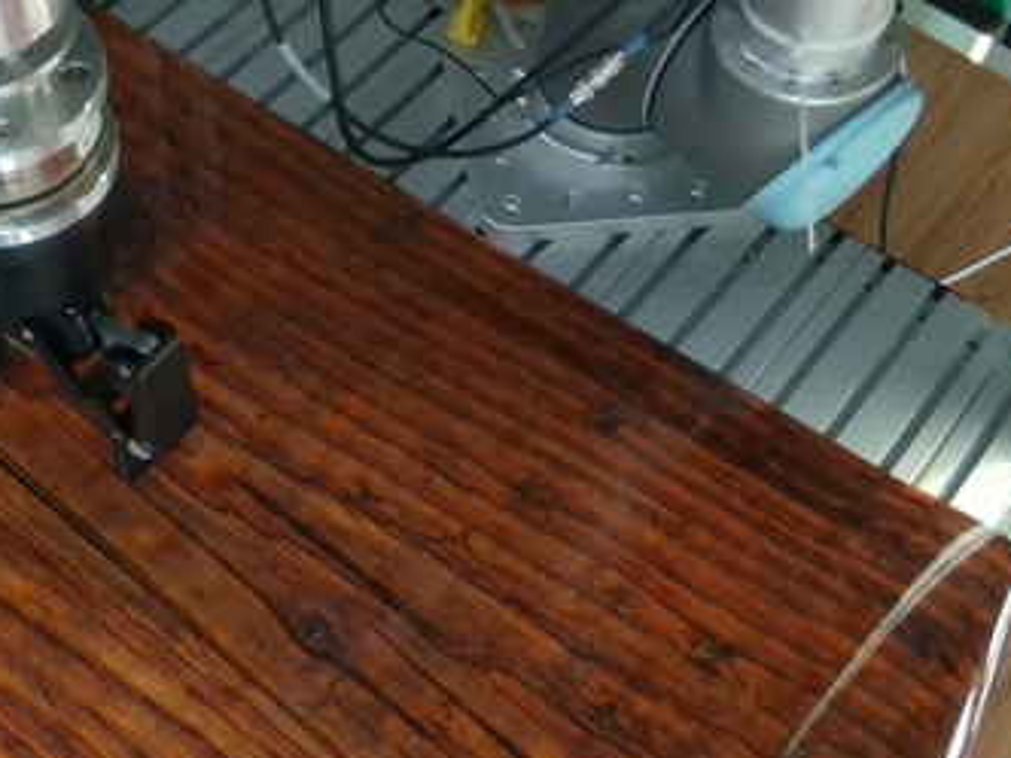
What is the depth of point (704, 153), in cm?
90.8
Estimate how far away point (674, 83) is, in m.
0.90
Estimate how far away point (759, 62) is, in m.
0.83
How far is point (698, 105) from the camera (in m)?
0.89
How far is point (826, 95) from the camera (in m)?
0.82
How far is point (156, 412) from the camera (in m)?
0.56
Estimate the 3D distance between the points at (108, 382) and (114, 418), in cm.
1.5
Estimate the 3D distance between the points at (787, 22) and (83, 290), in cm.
48.0
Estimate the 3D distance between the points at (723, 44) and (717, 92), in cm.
3.2
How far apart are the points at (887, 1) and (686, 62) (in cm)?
14.4
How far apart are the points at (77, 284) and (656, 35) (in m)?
0.53
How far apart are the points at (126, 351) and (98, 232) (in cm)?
4.5
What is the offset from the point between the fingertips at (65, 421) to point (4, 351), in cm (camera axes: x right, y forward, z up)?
-3.0, 0.9, 3.3
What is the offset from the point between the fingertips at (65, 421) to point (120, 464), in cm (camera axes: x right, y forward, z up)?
3.0, -3.4, -2.2
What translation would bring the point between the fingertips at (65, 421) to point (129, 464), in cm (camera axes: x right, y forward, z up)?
3.4, -3.3, -2.2
